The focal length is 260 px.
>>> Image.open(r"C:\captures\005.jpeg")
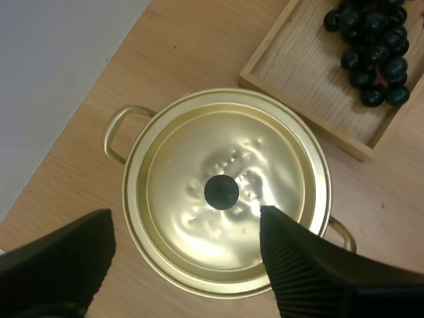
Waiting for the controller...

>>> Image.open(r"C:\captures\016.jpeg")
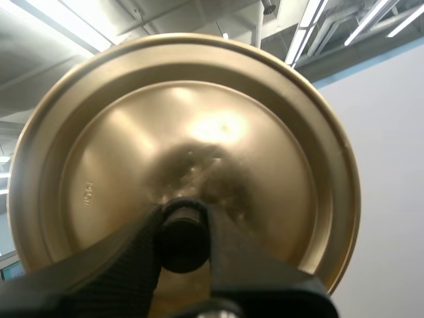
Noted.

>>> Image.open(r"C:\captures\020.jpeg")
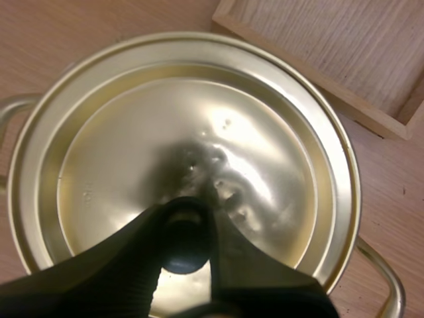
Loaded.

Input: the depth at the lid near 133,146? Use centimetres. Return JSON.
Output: {"estimate_cm": 13.2}
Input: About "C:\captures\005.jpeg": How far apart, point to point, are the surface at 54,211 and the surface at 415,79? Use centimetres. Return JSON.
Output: {"estimate_cm": 41.6}
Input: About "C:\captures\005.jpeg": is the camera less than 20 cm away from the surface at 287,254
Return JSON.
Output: {"estimate": true}
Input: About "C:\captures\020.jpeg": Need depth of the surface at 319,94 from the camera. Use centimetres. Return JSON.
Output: {"estimate_cm": 12.1}
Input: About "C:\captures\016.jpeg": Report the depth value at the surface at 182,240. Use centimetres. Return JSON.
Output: {"estimate_cm": 11.1}
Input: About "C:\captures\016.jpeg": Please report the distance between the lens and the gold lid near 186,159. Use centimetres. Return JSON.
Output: {"estimate_cm": 13.7}
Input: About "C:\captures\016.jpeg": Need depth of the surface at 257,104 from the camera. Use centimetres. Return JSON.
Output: {"estimate_cm": 13.6}
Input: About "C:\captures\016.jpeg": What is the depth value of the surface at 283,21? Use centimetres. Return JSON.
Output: {"estimate_cm": 315.8}
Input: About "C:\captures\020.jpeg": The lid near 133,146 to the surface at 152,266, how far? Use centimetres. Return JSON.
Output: {"estimate_cm": 5.9}
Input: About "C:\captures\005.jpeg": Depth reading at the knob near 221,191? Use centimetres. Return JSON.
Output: {"estimate_cm": 18.4}
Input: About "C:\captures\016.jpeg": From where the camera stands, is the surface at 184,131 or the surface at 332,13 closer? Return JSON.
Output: {"estimate": "surface at 184,131"}
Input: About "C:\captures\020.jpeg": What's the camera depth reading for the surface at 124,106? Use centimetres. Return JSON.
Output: {"estimate_cm": 12.7}
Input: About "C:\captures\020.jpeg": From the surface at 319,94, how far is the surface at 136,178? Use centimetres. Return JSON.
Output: {"estimate_cm": 10.0}
